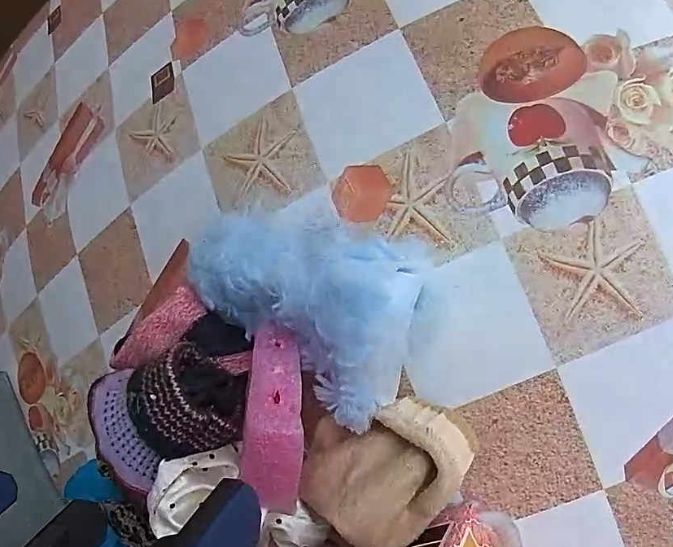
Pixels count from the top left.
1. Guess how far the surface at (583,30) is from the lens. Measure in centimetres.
Depth: 20.5 cm.
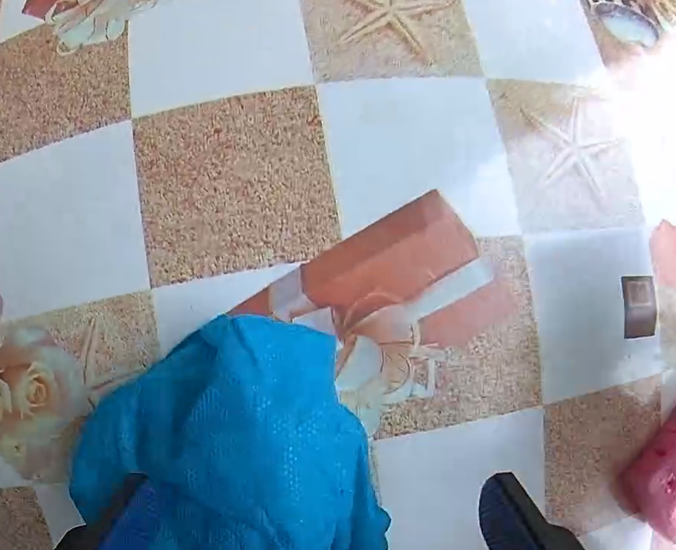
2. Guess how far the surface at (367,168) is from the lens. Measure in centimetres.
Depth: 16.0 cm.
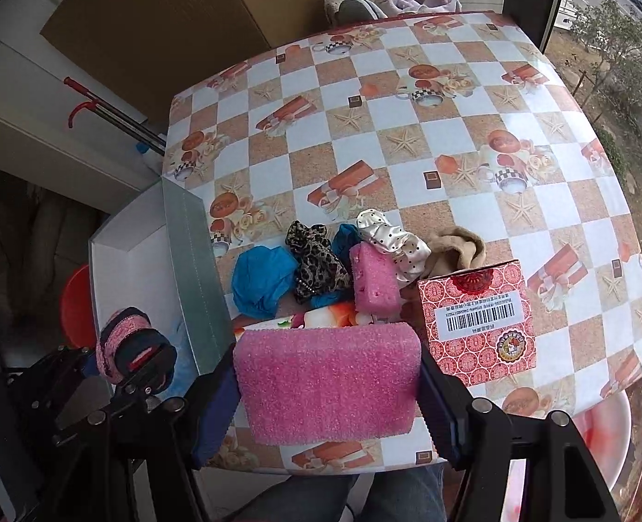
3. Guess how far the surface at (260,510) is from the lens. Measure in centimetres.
Depth: 28.9 cm.
